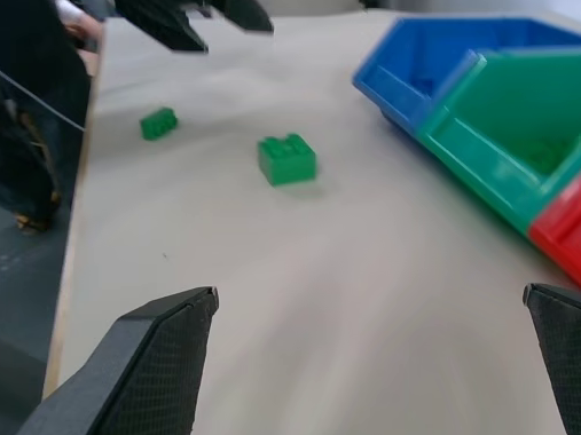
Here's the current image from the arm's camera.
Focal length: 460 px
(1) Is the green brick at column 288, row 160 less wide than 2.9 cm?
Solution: no
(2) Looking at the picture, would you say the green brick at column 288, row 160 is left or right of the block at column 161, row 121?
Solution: right
